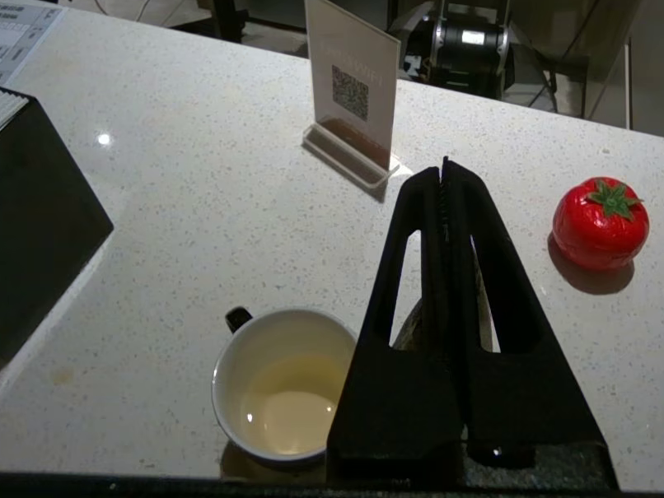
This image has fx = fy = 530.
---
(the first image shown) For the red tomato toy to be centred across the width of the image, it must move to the left.
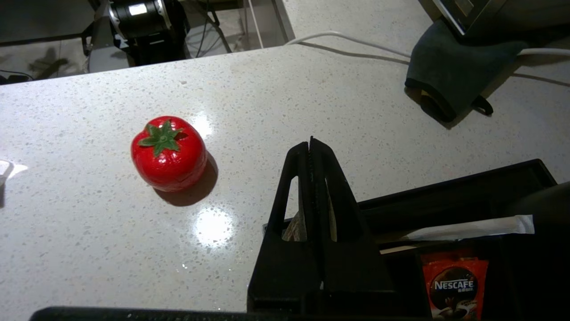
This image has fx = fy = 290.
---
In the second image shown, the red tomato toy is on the left.
